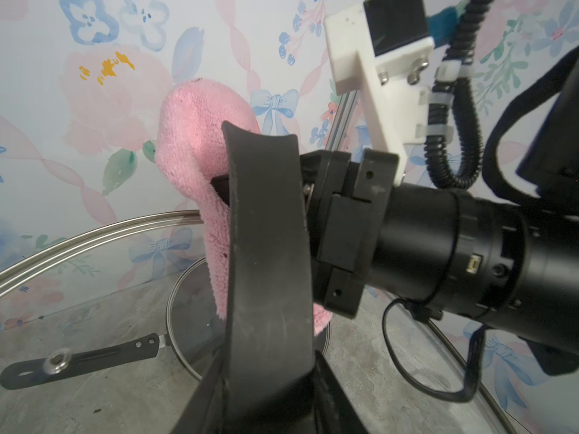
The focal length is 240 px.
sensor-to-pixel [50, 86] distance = 12.2 in
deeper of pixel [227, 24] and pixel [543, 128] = pixel [227, 24]
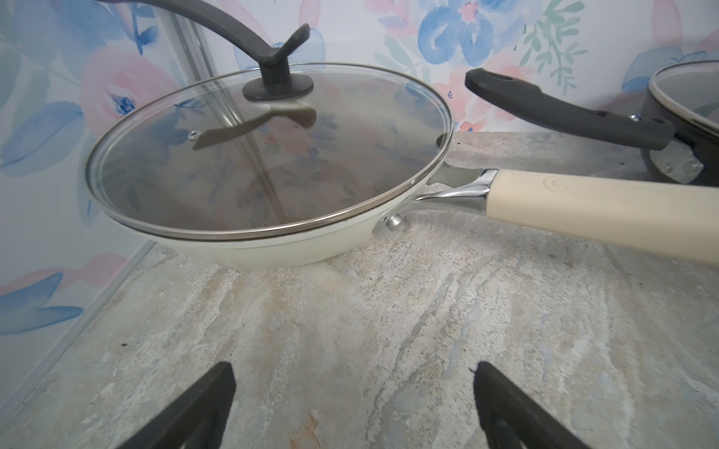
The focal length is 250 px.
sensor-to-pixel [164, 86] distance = 13.8 in
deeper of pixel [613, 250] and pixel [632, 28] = pixel [632, 28]
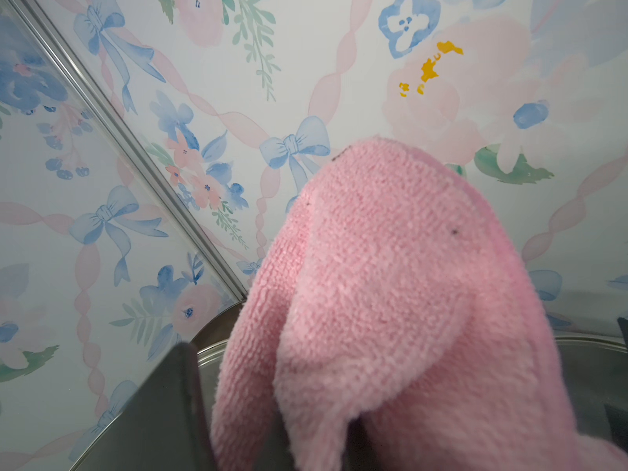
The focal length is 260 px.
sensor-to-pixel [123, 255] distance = 24.3 in
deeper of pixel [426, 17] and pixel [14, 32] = pixel [14, 32]
